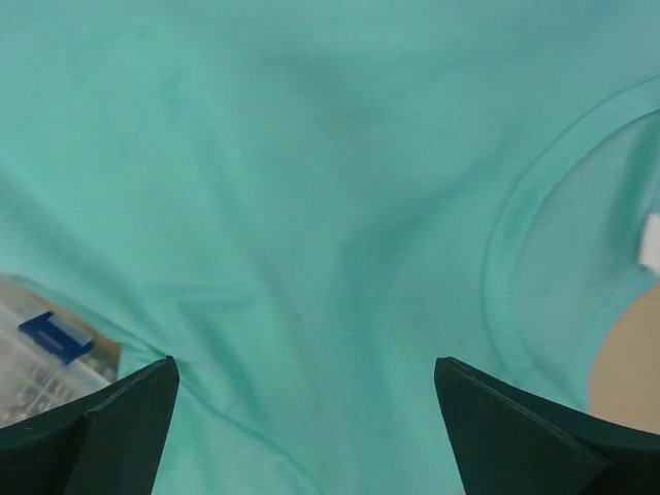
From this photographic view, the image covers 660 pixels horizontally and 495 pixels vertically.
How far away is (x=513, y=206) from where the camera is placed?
221 millimetres

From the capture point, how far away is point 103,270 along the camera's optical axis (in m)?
0.216

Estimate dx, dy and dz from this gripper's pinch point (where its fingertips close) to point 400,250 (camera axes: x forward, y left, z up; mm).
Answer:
(76, -42, 37)

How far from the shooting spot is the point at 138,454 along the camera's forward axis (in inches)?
4.28

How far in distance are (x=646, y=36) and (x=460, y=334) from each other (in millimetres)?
165

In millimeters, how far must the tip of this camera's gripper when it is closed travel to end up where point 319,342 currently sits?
82

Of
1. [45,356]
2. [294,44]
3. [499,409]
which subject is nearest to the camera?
[499,409]

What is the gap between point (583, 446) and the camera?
0.228 feet

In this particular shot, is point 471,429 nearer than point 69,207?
Yes

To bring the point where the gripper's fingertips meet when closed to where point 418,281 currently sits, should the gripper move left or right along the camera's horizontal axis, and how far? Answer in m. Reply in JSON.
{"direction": "right", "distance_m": 0.051}

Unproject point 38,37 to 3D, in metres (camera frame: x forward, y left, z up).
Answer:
(0.206, 0.138, 0.100)

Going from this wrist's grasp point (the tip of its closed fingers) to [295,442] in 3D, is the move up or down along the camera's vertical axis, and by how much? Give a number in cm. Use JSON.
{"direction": "down", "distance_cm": 6.6}

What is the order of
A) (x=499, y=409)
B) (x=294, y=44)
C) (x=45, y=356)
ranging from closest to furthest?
(x=499, y=409), (x=45, y=356), (x=294, y=44)

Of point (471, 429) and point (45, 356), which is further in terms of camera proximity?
point (45, 356)

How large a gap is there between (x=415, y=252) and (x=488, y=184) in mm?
48

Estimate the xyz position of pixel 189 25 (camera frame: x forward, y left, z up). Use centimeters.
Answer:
(20.8, 6.6, 10.5)

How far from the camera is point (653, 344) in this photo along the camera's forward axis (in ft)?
0.784

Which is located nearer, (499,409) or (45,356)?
(499,409)

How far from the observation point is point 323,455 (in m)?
0.238

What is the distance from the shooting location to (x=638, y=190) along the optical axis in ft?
0.738

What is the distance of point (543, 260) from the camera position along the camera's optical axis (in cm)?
22.5

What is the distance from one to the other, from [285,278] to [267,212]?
0.033 meters

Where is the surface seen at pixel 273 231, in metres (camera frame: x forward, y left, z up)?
(0.212, 0.027, 0.008)

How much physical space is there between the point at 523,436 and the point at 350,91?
0.555 ft

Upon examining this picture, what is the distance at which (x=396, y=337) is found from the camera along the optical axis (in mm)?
228

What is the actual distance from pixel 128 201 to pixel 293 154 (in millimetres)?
84

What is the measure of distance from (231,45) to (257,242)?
0.094 metres
